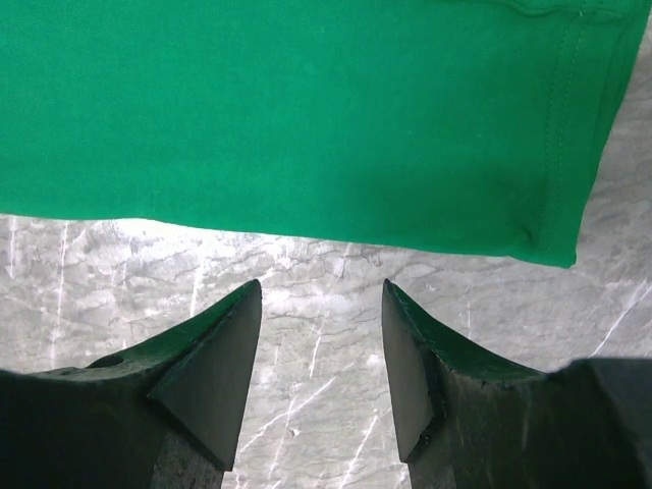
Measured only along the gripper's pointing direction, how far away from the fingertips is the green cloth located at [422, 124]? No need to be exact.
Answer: 8 centimetres
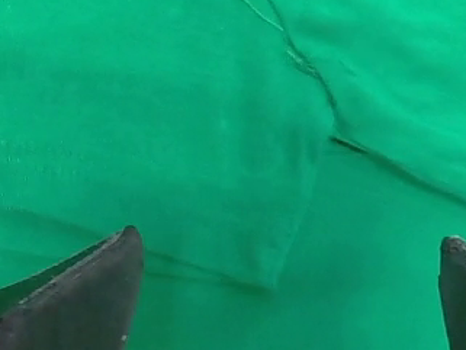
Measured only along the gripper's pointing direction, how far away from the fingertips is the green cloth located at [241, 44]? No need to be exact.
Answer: 8 centimetres
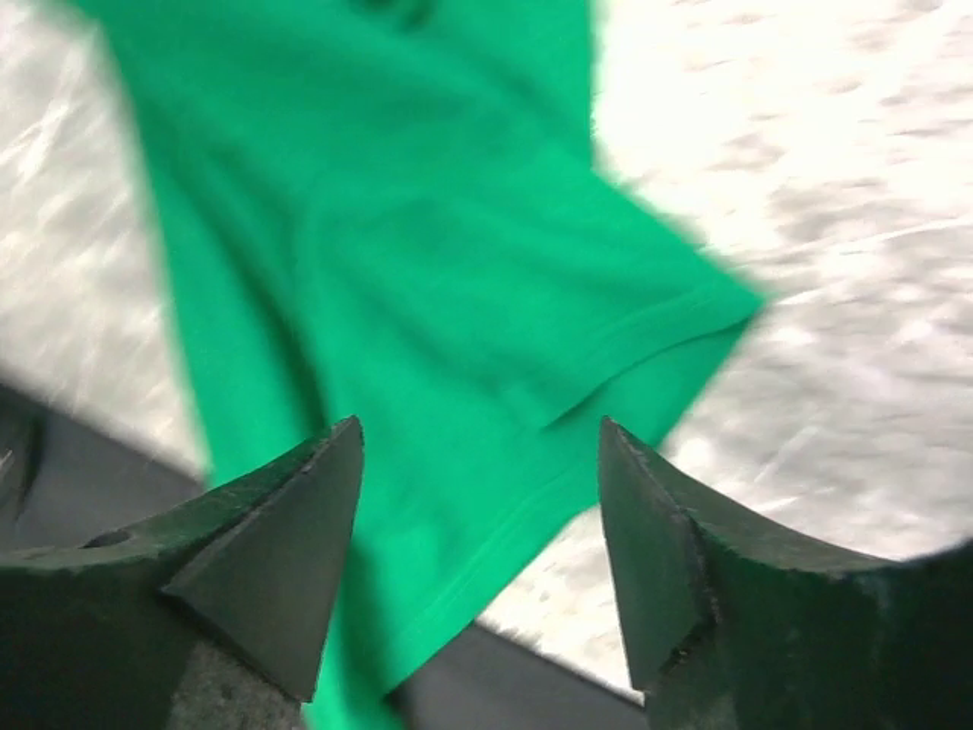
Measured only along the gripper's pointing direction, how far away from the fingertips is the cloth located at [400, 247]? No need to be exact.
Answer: 12 centimetres
